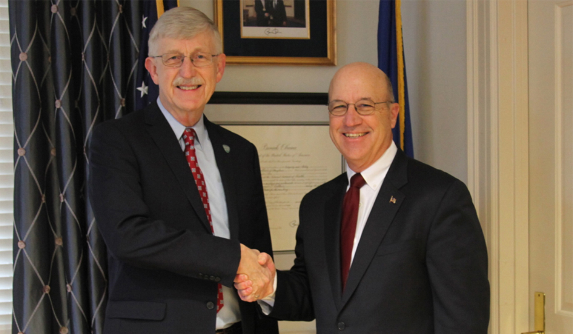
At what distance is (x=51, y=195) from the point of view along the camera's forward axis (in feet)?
7.77

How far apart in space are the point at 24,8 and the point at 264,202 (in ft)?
4.63

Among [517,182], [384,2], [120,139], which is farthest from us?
[384,2]

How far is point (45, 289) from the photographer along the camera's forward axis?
7.54 ft

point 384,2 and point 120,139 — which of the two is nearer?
point 120,139

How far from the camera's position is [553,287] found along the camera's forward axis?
1998 millimetres

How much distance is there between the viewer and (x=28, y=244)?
227cm

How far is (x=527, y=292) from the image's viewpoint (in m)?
2.11

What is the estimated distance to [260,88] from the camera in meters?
2.73

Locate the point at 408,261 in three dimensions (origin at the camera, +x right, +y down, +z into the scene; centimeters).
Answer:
(39, 30, 160)

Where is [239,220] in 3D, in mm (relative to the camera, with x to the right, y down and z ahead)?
(-179, 201, 1921)

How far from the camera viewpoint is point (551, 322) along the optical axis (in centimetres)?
201

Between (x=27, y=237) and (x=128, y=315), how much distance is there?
2.98 ft

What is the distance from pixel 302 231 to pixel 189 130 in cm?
58

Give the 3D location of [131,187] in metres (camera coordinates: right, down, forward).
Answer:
(-0.52, 0.07, 1.70)

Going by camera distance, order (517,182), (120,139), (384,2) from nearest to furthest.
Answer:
(120,139) < (517,182) < (384,2)

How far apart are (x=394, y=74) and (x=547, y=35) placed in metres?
0.70

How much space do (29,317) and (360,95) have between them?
174 cm

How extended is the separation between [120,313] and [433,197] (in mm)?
1078

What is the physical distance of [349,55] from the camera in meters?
2.85

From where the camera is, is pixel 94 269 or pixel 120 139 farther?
pixel 94 269

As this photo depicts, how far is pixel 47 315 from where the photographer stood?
7.52 ft
